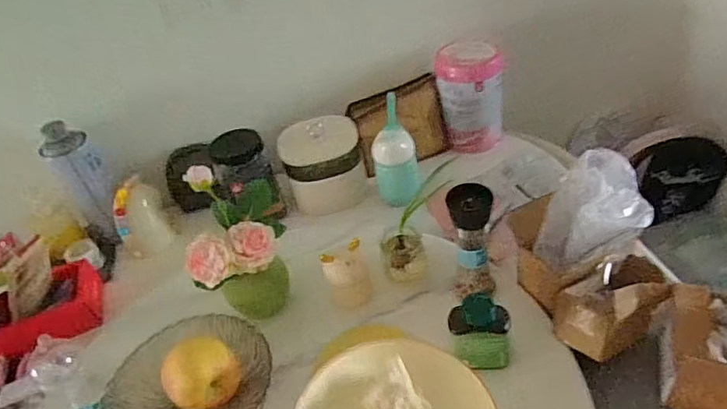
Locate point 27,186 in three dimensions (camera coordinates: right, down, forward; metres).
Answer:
(-0.604, -0.032, 1.009)

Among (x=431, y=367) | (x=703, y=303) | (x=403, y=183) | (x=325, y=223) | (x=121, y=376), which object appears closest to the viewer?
(x=431, y=367)

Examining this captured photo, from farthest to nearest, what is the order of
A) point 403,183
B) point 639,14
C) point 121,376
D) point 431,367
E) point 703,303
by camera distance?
point 639,14
point 403,183
point 121,376
point 703,303
point 431,367

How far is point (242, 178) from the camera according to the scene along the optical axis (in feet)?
3.287

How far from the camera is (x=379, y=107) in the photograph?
3.543ft

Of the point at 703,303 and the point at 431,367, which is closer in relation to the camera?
the point at 431,367

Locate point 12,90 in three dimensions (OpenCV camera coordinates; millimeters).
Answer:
(-602, -195, 966)

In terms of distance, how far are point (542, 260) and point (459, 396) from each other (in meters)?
0.272

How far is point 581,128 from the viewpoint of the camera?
1386 millimetres

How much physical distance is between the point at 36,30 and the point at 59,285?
44.1 centimetres

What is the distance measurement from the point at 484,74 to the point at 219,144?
1.670 feet

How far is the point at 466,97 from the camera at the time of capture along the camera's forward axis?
40.51 inches

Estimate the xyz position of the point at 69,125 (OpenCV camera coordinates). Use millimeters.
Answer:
(-520, -139, 991)

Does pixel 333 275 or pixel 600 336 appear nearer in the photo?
pixel 600 336

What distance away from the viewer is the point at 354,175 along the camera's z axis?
1.066 m

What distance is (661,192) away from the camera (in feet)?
4.143

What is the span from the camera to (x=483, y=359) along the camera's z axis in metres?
0.660

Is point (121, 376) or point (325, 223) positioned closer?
point (121, 376)

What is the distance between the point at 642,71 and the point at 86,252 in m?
1.312

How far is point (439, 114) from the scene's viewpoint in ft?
3.586

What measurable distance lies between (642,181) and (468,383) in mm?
948

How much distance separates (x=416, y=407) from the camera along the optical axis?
0.529 m

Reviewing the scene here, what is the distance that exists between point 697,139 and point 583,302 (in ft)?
2.685
